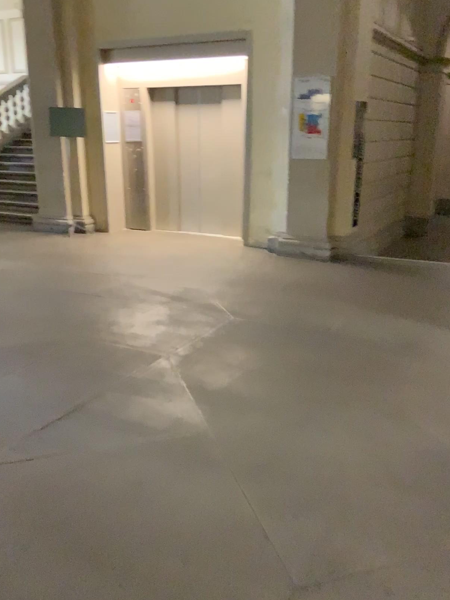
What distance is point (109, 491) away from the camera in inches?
100

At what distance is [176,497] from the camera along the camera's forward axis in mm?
2517

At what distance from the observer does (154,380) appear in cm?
372

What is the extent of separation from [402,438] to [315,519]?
0.86m

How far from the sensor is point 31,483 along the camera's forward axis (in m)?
2.59

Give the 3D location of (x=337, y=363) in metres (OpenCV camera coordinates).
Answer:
(0.76, 0.43, 3.98)

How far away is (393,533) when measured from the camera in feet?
7.54

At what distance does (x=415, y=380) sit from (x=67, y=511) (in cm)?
229

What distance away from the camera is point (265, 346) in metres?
4.27

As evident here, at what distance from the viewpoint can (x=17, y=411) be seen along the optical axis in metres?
3.29

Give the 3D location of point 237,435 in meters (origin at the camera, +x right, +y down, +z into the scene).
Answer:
(0.06, 0.70, 3.04)

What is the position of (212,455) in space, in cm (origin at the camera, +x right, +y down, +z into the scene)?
(-6, 75, 286)

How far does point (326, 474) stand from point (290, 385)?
3.22 ft

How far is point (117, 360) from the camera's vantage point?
13.2ft

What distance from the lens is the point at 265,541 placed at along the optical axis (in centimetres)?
225
